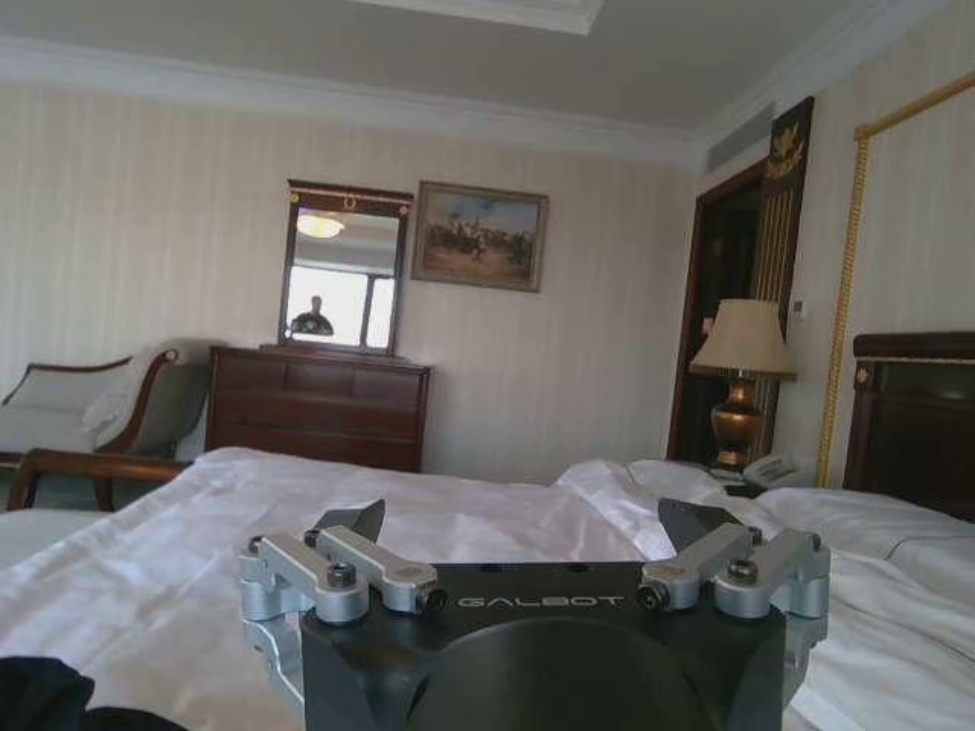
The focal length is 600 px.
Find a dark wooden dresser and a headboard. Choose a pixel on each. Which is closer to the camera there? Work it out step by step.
Dark wooden dresser: pixel (313, 404), depth ≈ 318.7 cm
Headboard: pixel (911, 430), depth ≈ 183.7 cm
Comparison: 183.7 < 318.7
Closer: headboard
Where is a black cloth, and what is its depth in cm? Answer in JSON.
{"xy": [46, 693], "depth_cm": 43.9}
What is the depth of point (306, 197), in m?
3.543
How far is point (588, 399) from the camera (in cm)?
377.6
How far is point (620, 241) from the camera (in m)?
3.752
